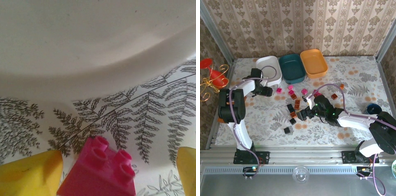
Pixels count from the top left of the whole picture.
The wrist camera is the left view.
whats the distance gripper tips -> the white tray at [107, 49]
Looks like 64 millimetres.
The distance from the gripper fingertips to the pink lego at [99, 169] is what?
I'd put it at 22 millimetres.
